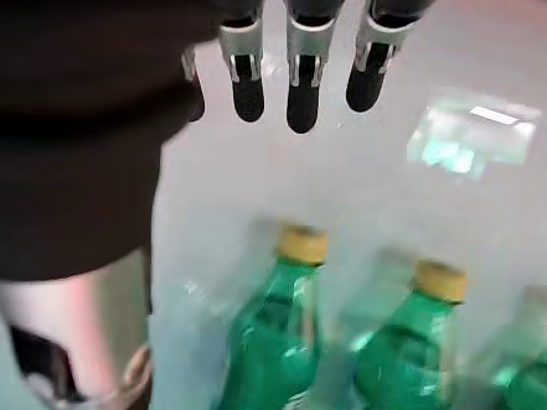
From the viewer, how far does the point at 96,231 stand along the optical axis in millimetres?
59

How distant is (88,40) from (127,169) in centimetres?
1.9

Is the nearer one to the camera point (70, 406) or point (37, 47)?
point (37, 47)

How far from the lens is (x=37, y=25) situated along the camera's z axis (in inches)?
1.57

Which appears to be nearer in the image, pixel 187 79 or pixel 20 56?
pixel 20 56

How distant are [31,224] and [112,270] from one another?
1.5 centimetres

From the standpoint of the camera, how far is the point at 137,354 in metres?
0.074

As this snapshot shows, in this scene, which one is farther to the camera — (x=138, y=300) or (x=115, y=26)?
(x=138, y=300)

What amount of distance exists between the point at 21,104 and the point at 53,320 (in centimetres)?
3.5

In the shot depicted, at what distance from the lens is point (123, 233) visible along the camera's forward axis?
0.206 ft

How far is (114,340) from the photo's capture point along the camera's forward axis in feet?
0.225

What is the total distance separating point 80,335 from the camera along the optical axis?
0.064 metres

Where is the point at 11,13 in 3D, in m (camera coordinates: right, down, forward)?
(-0.027, -0.020, 0.039)

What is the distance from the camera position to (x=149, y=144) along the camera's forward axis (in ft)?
0.190

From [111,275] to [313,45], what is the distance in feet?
0.344

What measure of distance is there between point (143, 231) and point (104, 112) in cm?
2.3

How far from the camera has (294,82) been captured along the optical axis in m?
0.162

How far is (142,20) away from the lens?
46 mm

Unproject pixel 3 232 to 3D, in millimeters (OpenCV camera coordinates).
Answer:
(-38, 4, 53)

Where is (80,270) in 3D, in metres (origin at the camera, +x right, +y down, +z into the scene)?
(-0.031, 0.010, 0.060)
